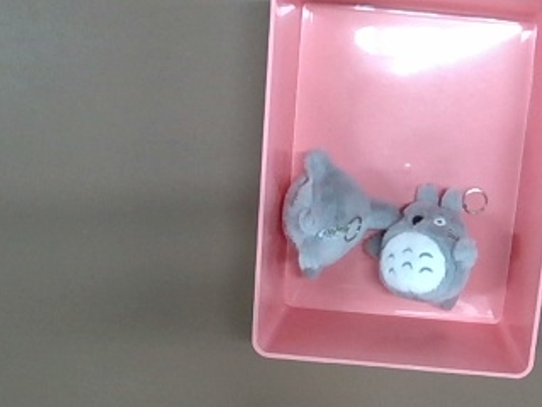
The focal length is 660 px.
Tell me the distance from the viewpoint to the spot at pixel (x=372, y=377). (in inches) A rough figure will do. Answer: roughly 26 inches
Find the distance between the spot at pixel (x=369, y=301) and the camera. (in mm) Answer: roughly 653 millimeters
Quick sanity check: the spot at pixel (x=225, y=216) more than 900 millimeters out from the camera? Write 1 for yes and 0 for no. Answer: 0
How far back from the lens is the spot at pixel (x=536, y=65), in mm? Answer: roughly 573 millimeters
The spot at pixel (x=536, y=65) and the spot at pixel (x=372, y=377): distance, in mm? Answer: roughly 349 millimeters
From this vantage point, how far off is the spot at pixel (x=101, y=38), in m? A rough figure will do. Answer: roughly 0.65 meters
